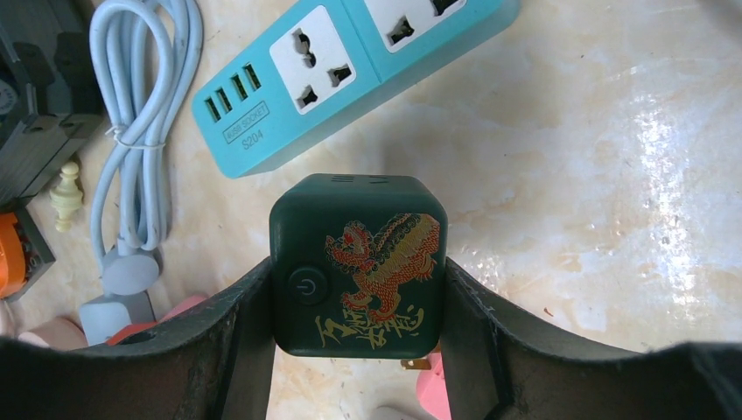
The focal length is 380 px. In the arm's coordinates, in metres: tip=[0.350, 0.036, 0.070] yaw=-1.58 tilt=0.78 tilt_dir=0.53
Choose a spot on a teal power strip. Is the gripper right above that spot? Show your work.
Teal power strip: at (346, 52)
Spot straight below the gripper: (361, 264)
Gap right in the image ≈ -0.017 m
Gap up in the image ≈ 0.083 m
Image right, in the arm's axes = (cos(yaw), sin(yaw)) = (cos(-1.58), sin(-1.58)) = (-0.009, -1.000)
Image up, in the arm's axes = (-sin(yaw), cos(yaw)) = (1.000, -0.009)
Move = gap right × image right + gap up × image up = -0.017 × (-0.009, -1.000) + 0.083 × (1.000, -0.009) = (0.083, 0.016) m
New position = tip + move = (0.350, 0.036) + (0.083, 0.016) = (0.433, 0.052) m
Distance to move = √(0.083² + 0.016²) = 0.085 m
Lined up (within 0.02 m)? 0.085 ≥ 0.02, so no
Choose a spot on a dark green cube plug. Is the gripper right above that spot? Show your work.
Dark green cube plug: at (359, 225)
Spot straight below the gripper: (361, 264)
Gap right in the image ≈ 0.013 m
Gap up in the image ≈ 0.024 m
Image right, in the arm's axes = (cos(yaw), sin(yaw)) = (cos(-1.58), sin(-1.58)) = (-0.009, -1.000)
Image up, in the arm's axes = (-sin(yaw), cos(yaw)) = (1.000, -0.009)
Move = gap right × image right + gap up × image up = 0.013 × (-0.009, -1.000) + 0.024 × (1.000, -0.009) = (0.024, -0.013) m
New position = tip + move = (0.350, 0.036) + (0.024, -0.013) = (0.374, 0.023) m
Distance to move = √(0.024² + (-0.013)²) = 0.027 m
Lined up (within 0.02 m)? 0.027 ≥ 0.02, so no
